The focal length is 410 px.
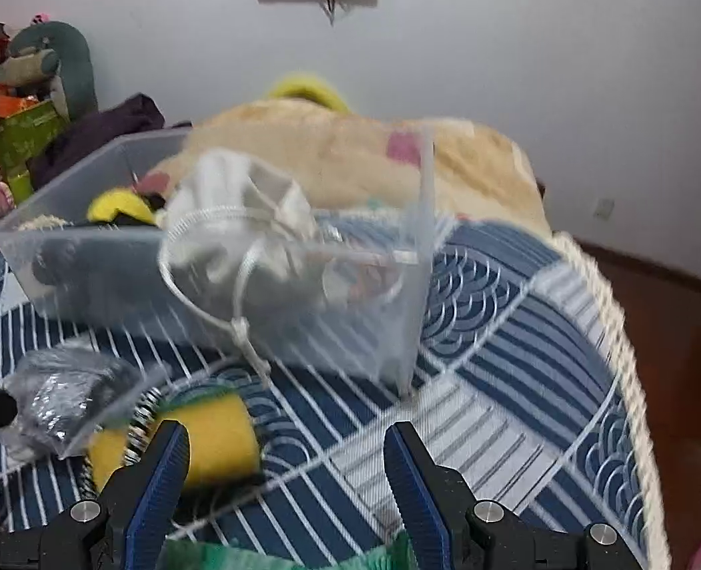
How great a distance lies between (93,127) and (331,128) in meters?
0.66

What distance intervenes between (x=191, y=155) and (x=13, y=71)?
66.29 inches

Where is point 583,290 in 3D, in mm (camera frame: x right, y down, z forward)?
(150, -1, 235)

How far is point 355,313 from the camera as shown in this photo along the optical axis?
163 millimetres

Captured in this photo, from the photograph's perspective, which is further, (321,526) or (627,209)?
(627,209)

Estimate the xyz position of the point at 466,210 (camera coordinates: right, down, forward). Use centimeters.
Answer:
(17.3, -11.1, 58.8)

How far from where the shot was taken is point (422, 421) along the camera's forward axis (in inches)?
6.83

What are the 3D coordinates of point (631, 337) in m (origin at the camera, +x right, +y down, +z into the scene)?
(1.083, 0.157, 1.298)

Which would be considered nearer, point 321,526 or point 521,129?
point 321,526

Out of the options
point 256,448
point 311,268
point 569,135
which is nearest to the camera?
point 256,448

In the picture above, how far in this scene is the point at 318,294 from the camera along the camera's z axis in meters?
0.16

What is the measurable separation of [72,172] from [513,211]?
2.045ft

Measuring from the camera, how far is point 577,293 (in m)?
0.23

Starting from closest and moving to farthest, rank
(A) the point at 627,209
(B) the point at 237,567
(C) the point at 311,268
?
(B) the point at 237,567 < (C) the point at 311,268 < (A) the point at 627,209

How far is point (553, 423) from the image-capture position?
16.0cm

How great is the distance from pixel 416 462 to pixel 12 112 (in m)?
1.71

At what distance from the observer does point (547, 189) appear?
1.52 m

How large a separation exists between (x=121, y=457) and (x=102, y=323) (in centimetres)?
12.3

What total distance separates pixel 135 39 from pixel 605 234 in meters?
2.12

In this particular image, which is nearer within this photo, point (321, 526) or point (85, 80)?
point (321, 526)

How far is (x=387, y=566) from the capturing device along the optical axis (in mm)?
107

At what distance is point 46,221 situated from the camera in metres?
0.23

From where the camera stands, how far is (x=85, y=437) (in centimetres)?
13.3
